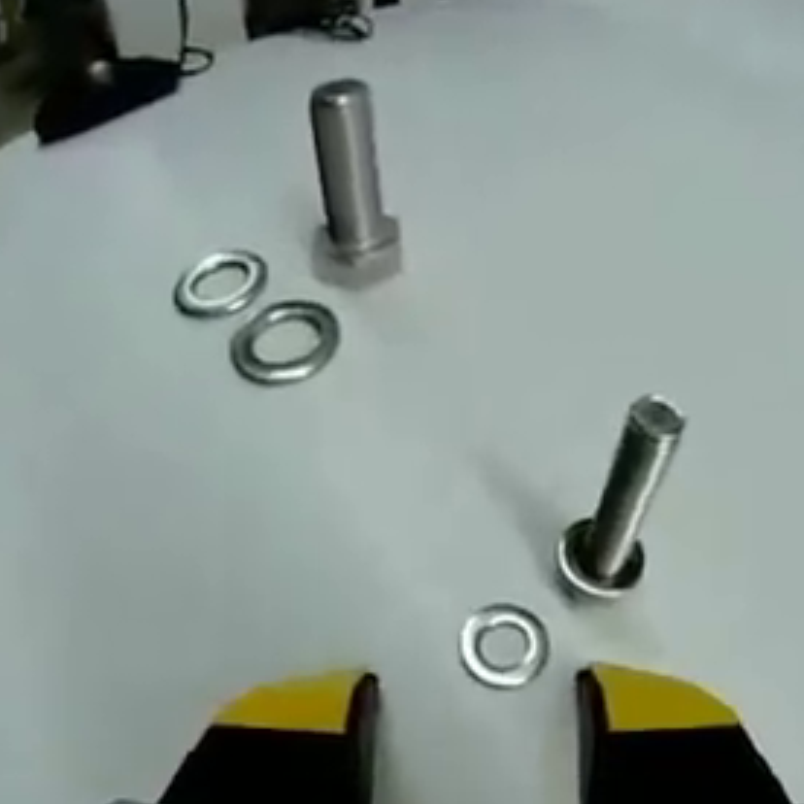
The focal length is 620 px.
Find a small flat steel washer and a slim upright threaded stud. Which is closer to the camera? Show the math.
Small flat steel washer: pixel (502, 642), depth ≈ 13.0 cm
Slim upright threaded stud: pixel (619, 496), depth ≈ 10.6 cm
Comparison: 10.6 < 13.0
Closer: slim upright threaded stud
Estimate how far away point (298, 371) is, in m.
0.182
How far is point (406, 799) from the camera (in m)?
0.108
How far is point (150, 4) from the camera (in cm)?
149.4
